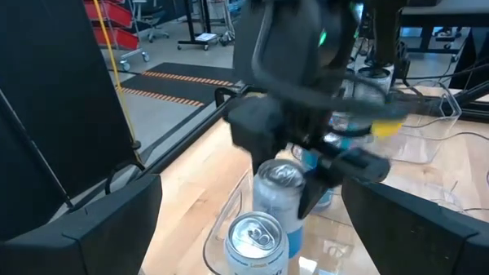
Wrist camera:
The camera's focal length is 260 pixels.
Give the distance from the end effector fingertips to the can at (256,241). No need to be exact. 160 mm.
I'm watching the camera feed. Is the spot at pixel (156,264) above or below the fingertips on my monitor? Below.
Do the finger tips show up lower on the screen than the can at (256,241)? No.
